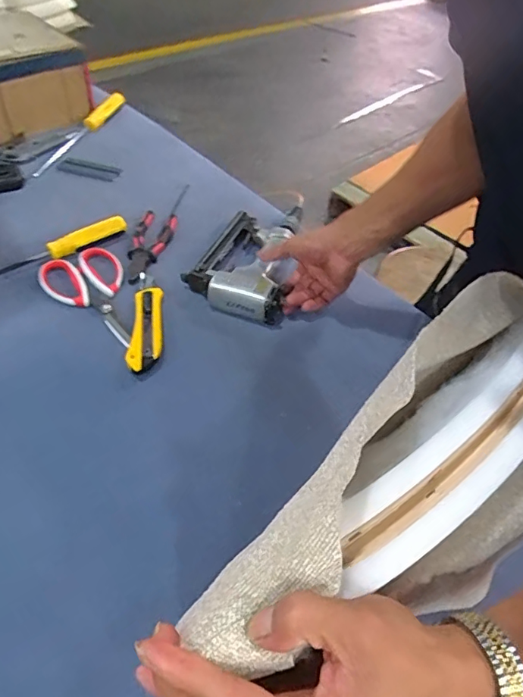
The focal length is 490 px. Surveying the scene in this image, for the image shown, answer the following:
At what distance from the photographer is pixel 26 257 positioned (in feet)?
2.219

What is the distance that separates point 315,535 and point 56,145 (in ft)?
2.811

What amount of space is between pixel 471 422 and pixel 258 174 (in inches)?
88.83

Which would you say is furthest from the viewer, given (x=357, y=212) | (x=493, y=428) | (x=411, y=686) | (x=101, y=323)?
(x=101, y=323)

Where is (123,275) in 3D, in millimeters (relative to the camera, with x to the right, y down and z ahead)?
(-185, -99, 667)

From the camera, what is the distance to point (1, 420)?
1.722 ft

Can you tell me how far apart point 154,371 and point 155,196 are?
368 millimetres

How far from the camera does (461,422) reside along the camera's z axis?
0.319m

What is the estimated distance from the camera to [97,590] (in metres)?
0.419

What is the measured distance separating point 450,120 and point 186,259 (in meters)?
0.387

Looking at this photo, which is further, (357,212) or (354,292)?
(354,292)

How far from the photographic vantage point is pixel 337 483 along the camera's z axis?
24.8cm

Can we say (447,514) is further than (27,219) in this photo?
No

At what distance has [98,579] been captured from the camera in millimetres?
426

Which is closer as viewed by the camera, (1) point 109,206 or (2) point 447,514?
(2) point 447,514

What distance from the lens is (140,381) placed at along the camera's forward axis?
0.563 meters

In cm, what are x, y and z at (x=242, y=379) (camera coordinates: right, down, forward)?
(-2.2, 3.6, 57.7)

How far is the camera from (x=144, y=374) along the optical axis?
1.855 feet

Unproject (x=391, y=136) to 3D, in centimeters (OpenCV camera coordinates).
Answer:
(68.2, -111.1, 259.9)

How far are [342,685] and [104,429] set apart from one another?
0.374 meters

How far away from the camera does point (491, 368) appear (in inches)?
14.43

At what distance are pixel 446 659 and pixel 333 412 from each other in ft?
1.101

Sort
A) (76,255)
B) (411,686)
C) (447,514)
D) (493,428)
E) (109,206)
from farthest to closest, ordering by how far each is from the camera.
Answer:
(109,206)
(76,255)
(493,428)
(447,514)
(411,686)
